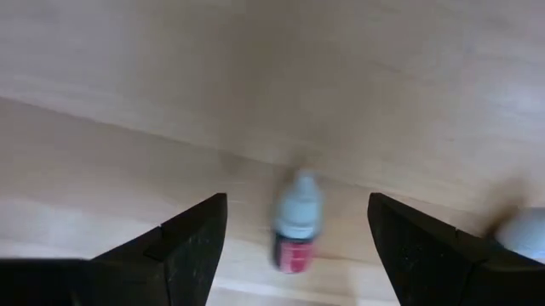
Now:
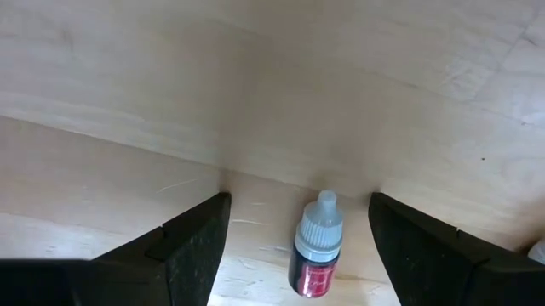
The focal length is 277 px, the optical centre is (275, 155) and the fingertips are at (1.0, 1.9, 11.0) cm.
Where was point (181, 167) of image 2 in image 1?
[175, 149]
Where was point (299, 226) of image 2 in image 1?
[278, 204]
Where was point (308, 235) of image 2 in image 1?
[287, 212]
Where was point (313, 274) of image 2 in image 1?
[293, 250]
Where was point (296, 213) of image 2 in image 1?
[274, 191]
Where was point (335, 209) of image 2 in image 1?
[314, 187]
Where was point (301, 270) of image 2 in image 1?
[280, 247]
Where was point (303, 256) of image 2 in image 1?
[282, 233]
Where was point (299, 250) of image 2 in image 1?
[278, 227]
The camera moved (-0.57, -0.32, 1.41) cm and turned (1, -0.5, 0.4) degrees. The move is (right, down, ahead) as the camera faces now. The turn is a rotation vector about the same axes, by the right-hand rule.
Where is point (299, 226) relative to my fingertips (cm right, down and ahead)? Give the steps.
In image 1: (278, 204)
Lens distortion: small
With the camera's turn undone = (278, 204) rotated by (-1, 0.5, -0.4) degrees = (281, 209)
Shift in x = 281 - 299 = -18 px
Pixels from centre = 281 - 275 = 6 px
Depth = (focal length × move right - pixels from centre × move ahead) / shift = (277 × (-0.57) - 6 × 1.41) / (-18) = (-157.89 - 8.46) / (-18) = -166.35 / (-18) = 9.2 cm
Right of the camera = (x - centre x) × depth / focal length = (299 - 275) × 9.2 / 277 = 0.8 cm
Down from the camera = (y - centre y) × depth / focal length = (226 - 155) × 9.2 / 277 = 2.4 cm
From the fingertips = (right, down, depth) - fingertips = (0.8, 2.4, 9.2) - (1.0, 1.9, 11.0) = (-0.2, 0.5, -1.8) cm
Is that point where the fingertips would close? yes
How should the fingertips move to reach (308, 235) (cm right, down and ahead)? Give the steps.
In image 1: (287, 212)
Lens distortion: small
With the camera's turn undone = (287, 212) rotated by (-1, 0.5, -0.4) degrees = (290, 217)
Shift in x = 290 - 308 = -18 px
Pixels from centre = 290 - 275 = 15 px
Depth = (focal length × move right - pixels from centre × move ahead) / shift = (277 × (-0.57) - 15 × 1.41) / (-18) = (-157.89 - 21.15) / (-18) = -179.04 / (-18) = 9.9 cm
Right of the camera = (x - centre x) × depth / focal length = (308 - 275) × 9.9 / 277 = 1.2 cm
Down from the camera = (y - centre y) × depth / focal length = (235 - 155) × 9.9 / 277 = 2.9 cm
From the fingertips = (right, down, depth) - fingertips = (1.2, 2.9, 9.9) - (1.0, 1.9, 11.0) = (0.2, 1.0, -1.1) cm
Is that point where the fingertips would close? yes
